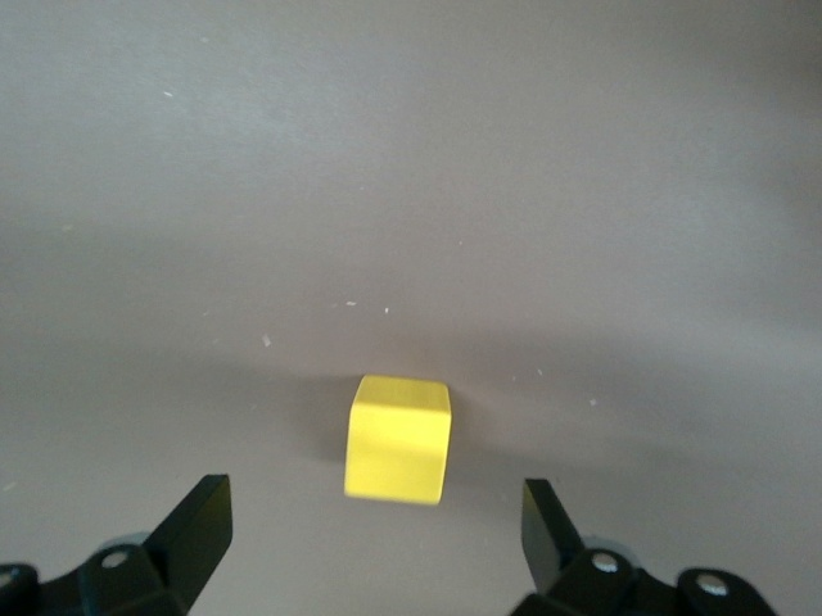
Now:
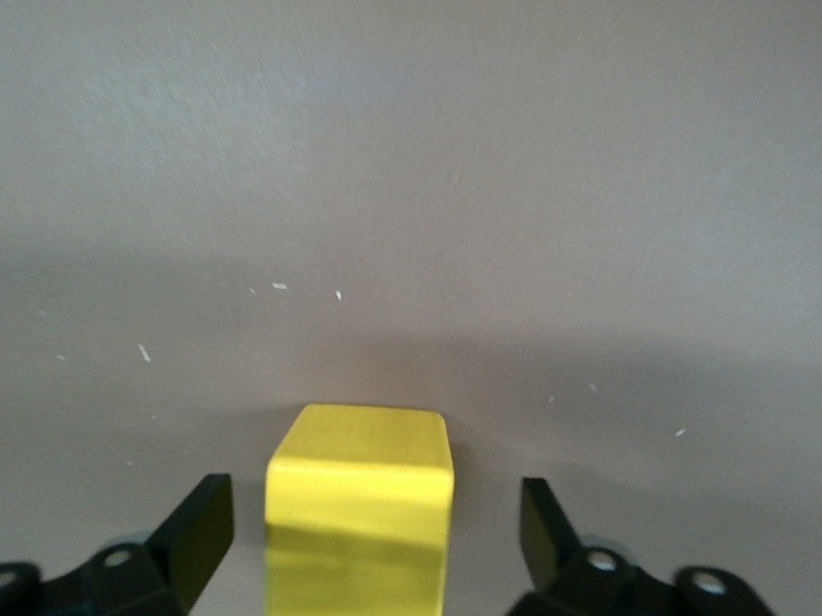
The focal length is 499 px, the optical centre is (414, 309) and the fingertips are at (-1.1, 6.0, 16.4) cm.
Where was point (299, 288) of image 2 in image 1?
[363, 305]
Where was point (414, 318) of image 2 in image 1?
[432, 325]
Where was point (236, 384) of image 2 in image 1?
[321, 361]
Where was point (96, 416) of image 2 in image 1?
[235, 378]
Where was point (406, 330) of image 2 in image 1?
[427, 332]
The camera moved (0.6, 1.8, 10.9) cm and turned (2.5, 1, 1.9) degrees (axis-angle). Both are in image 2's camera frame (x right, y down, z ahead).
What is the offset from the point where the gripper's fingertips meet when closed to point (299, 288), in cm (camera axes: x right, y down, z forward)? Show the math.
Match in image 1: (363, 305)
Lens distortion: small
Without the rotation = (363, 305) rotated by (-2.5, -1, -1.9) degrees = (354, 329)
Disparity in x = 354 - 299 = 55 px
Pixels from centre = 354 - 414 = -60 px
Depth = (focal length * move right - pixels from centre * move ahead) / disparity = (499 * 0.6 - (-60) * 10.9) / 55 = (299.4 - (-654)) / 55 = 953.4 / 55 = 17.3 cm
Right of the camera = (x - centre x) * depth / focal length = (299 - 414) * 17.3 / 499 = -4.0 cm
Down from the camera = (y - centre y) * depth / focal length = (288 - 309) * 17.3 / 499 = -0.7 cm
Offset = (right, down, depth) - fingertips = (-4.0, -0.7, 17.3) - (-1.1, 6.0, 16.4) = (-2.9, -6.7, 0.9) cm
Between the fingers? no
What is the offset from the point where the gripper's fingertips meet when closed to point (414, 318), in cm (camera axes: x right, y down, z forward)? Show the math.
Match in image 1: (432, 325)
Lens distortion: small
Without the rotation = (432, 325) rotated by (-2.5, -1, -1.9) degrees = (424, 346)
Disparity in y = 346 - 318 = 28 px
Pixels from centre = 346 - 309 = 37 px
Depth = (focal length * move down - pixels from centre * move ahead) / disparity = (499 * 1.8 - 37 * 10.9) / 28 = (898.2 - 403.3) / 28 = 494.9 / 28 = 17.7 cm
Right of the camera = (x - centre x) * depth / focal length = (414 - 414) * 17.7 / 499 = 0.0 cm
Down from the camera = (y - centre y) * depth / focal length = (318 - 309) * 17.7 / 499 = 0.3 cm
Offset = (right, down, depth) - fingertips = (0.0, 0.3, 17.7) - (-1.1, 6.0, 16.4) = (1.1, -5.7, 1.3) cm
Between the fingers? no
